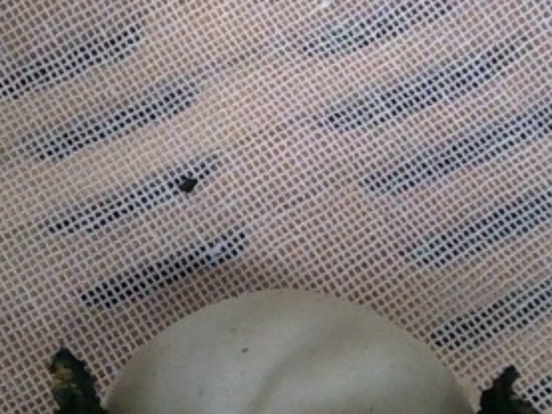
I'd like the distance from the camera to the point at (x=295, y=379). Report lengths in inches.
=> The point at (x=295, y=379) sits about 3.4 in away.
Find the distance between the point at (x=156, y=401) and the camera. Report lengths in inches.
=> Its depth is about 3.5 in.
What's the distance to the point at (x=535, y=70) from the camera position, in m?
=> Its depth is about 0.136 m.
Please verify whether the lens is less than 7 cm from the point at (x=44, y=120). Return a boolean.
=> false
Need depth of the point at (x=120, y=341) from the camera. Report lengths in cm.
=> 11.8 cm from the camera.
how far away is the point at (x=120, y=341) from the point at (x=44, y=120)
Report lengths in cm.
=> The distance is about 3.7 cm.
